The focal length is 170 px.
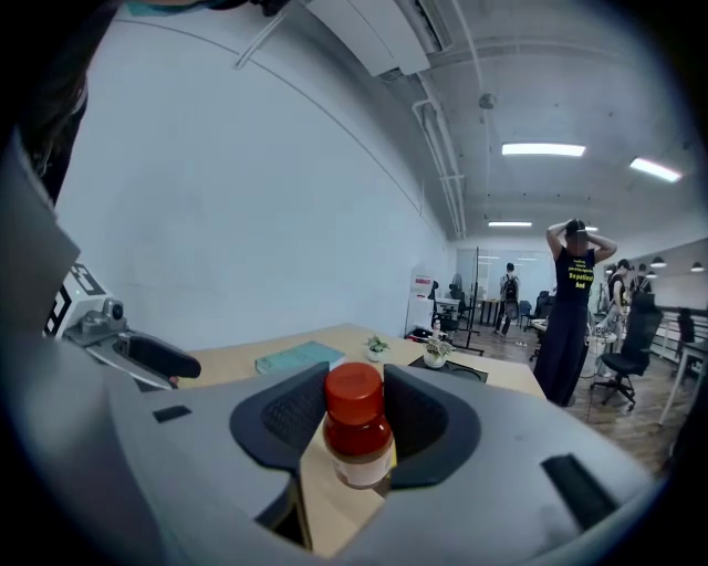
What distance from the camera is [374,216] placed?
1.413 metres

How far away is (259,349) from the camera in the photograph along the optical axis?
0.568 metres

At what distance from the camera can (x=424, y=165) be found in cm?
273.5

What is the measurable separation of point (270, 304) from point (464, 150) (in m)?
4.147

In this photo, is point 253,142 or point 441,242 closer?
point 253,142

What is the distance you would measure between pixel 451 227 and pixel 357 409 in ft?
19.789

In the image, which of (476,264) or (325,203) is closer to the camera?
(325,203)

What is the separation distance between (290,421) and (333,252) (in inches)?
39.96

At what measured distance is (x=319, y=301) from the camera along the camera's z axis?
967 mm

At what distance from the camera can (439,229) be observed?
150.69 inches

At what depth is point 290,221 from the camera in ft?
2.568

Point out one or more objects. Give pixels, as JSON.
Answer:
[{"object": "small bottle", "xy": [356, 437]}]

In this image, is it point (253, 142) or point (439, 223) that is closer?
point (253, 142)

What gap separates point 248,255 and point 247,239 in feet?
0.231

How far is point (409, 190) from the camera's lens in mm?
2145

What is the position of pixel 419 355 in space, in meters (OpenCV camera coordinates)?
(0.280, 0.328, 0.661)

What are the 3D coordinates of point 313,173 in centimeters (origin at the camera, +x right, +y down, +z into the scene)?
(-24.2, -62.5, 86.1)

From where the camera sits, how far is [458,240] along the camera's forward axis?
15.860 feet
